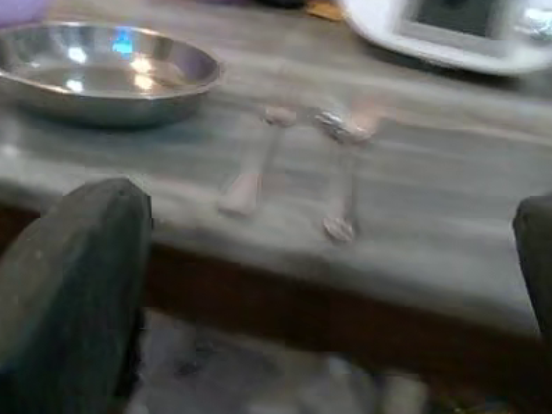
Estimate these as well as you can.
Input: Check whether the distance from the camera to the steel dish at (98, 71) is below 200 mm. Write 1 for yes and 0 for no.
Output: 0
Input: what is distance of the spot at (523, 6) to the camera
[mm]
Output: From where the picture was taken, the spot at (523, 6) is about 615 mm away.
